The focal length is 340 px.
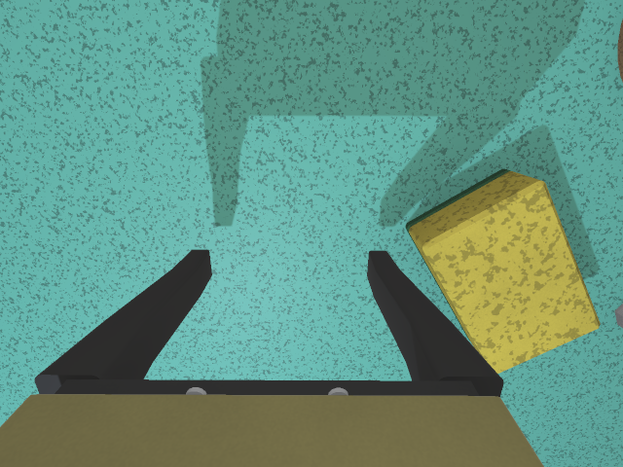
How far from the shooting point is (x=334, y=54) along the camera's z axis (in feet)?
0.525

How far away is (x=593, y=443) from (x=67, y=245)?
1.254 ft

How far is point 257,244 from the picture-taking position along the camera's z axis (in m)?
0.194

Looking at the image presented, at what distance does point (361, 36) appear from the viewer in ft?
0.516

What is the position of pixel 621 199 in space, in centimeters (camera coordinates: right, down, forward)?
(17.0, -1.8, 18.6)

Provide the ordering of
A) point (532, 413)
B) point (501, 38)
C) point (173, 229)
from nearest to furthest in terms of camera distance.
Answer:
point (501, 38) < point (173, 229) < point (532, 413)

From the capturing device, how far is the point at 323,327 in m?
0.214

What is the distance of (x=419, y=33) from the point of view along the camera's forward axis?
157mm

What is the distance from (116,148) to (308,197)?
10.2 centimetres

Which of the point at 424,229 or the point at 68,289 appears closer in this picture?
the point at 424,229

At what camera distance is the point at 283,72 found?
0.162 metres

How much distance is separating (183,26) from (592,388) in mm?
331

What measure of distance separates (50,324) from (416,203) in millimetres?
233

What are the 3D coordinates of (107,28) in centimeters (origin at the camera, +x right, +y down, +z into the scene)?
(-9.3, -9.4, 15.5)

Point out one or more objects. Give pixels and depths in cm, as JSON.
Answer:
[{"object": "sponge", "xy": [506, 269], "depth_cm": 16.3}]

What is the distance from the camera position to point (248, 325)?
213 millimetres

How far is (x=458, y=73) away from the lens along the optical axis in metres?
0.163

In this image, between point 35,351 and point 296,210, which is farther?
point 35,351
